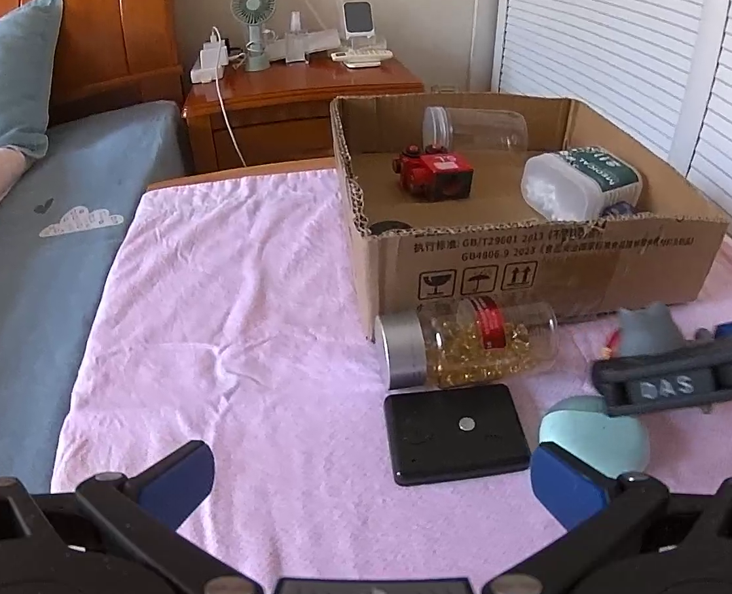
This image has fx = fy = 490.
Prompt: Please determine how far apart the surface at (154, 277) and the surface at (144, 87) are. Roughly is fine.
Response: The straight-line distance between the surface at (154, 277) and the surface at (144, 87) is 82 centimetres.

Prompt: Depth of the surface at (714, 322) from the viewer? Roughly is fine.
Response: Looking through the camera, the surface at (714, 322) is about 29 centimetres away.

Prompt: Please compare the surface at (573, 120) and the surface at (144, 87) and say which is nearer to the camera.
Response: From the camera's viewpoint, the closer of the surface at (573, 120) and the surface at (144, 87) is the surface at (573, 120).

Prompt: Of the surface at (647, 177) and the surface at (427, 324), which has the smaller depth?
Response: Between the surface at (647, 177) and the surface at (427, 324), the one more in the foreground is the surface at (427, 324).

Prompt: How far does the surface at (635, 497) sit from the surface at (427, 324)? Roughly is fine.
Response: Straight-line distance, the surface at (427, 324) to the surface at (635, 497): 16 centimetres.

